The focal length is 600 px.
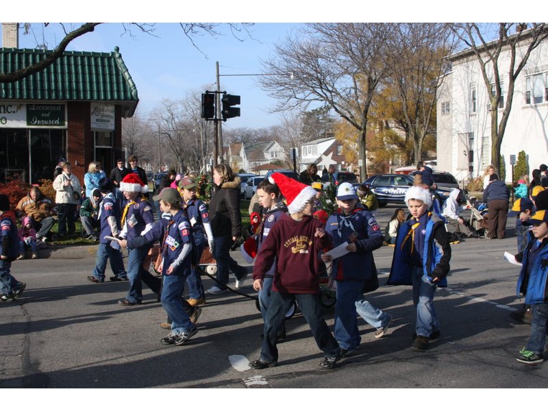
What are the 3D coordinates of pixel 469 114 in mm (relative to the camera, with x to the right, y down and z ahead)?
(12738, -5956, 39312)

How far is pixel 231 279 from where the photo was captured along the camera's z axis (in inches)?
431

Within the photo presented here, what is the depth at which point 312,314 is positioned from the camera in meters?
5.70

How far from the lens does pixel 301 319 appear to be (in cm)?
794

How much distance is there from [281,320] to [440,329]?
8.32 ft

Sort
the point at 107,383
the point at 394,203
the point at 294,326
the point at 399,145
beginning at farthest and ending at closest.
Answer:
the point at 399,145 > the point at 394,203 > the point at 294,326 > the point at 107,383

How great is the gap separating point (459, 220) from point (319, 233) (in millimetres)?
11750

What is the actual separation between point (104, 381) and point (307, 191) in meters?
2.57

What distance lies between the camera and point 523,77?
33406mm

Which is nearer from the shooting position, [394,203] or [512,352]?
[512,352]

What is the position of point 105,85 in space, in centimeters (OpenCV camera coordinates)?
(-541, -387, 1942)

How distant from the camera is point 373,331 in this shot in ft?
24.1

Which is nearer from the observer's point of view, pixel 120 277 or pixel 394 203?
pixel 120 277

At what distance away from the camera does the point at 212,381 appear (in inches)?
219

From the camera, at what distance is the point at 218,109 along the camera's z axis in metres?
17.3

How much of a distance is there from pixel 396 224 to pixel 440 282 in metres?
8.37

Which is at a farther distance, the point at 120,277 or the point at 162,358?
the point at 120,277

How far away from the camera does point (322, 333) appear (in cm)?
578

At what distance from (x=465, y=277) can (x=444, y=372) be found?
18.1 ft

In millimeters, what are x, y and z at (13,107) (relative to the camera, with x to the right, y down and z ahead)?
(-8245, -3088, 19094)

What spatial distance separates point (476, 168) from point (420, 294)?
114 feet

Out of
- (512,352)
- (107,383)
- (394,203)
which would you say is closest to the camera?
(107,383)

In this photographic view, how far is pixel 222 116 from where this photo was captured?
668 inches
